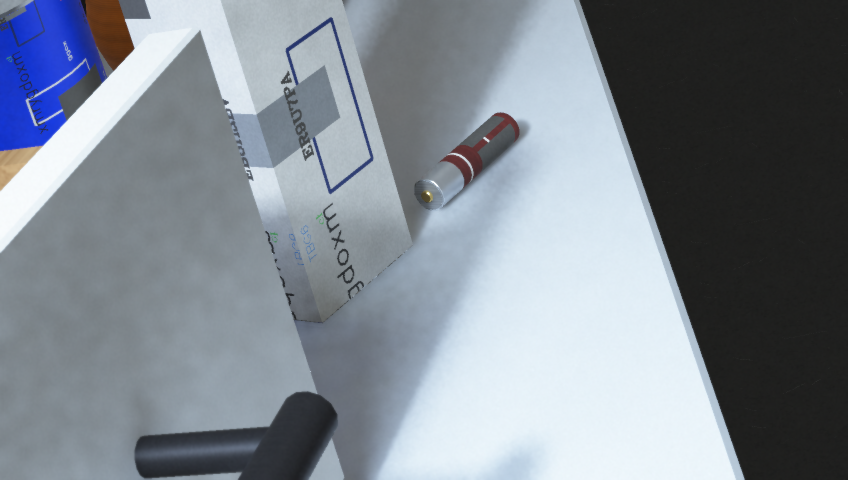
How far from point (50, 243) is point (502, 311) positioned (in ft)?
0.673

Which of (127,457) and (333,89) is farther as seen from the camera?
(333,89)

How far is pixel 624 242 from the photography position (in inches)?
22.71

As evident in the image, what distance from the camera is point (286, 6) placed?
1.833 ft

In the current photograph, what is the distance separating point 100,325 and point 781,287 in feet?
6.239

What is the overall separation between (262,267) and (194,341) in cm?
3.7

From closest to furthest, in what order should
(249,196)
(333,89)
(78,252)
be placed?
(78,252) < (249,196) < (333,89)

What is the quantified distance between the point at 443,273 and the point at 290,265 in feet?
0.142

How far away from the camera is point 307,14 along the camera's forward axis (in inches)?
22.26

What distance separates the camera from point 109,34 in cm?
73.2

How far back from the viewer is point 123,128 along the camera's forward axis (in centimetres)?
40.3

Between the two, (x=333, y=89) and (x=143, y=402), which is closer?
(x=143, y=402)

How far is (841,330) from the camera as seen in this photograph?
6.992 feet

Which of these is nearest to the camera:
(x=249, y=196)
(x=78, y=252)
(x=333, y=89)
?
(x=78, y=252)

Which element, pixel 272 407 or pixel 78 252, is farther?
pixel 272 407

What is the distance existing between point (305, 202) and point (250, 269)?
0.123 meters

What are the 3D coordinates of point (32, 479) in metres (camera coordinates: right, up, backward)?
(-0.066, -0.040, -0.361)

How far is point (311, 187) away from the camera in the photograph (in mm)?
571

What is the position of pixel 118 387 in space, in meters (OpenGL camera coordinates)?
(-0.055, -0.027, -0.391)

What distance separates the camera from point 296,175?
566 millimetres

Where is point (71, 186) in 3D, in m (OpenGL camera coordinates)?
(-0.063, 0.009, -0.383)

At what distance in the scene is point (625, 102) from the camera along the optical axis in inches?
109.41

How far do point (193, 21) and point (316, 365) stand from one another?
0.308 feet
